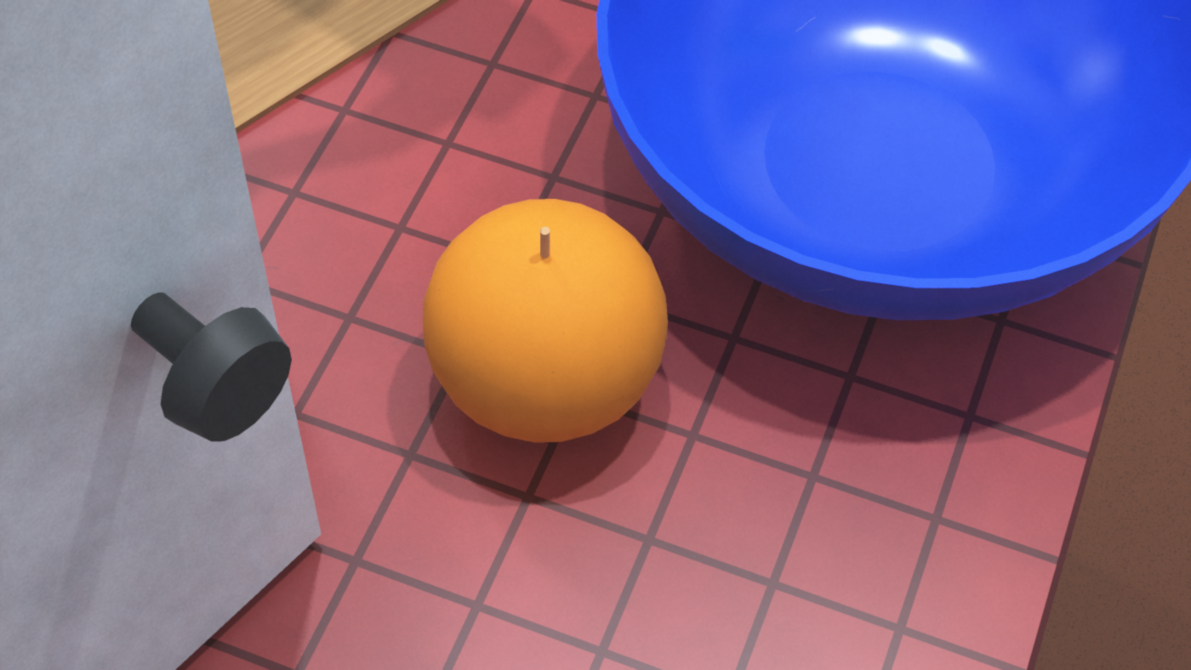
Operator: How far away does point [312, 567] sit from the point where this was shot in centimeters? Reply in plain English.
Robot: Depth: 50.8 cm.
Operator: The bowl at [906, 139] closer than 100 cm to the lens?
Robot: Yes.
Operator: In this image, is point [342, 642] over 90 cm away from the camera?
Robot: No.
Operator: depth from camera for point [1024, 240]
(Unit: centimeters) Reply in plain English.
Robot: I'd say 56.3 cm.
